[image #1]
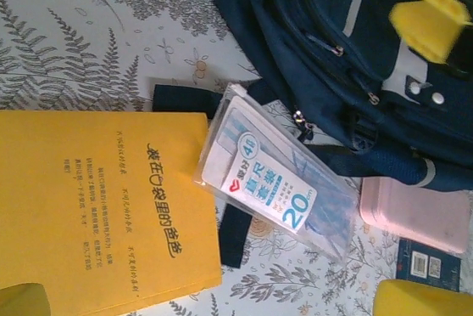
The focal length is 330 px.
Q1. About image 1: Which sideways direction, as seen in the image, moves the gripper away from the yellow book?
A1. right

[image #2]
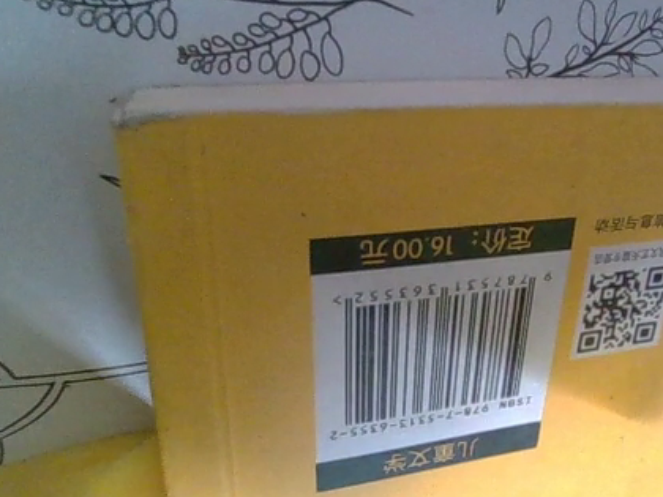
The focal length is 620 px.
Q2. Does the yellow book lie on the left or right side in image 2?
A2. right

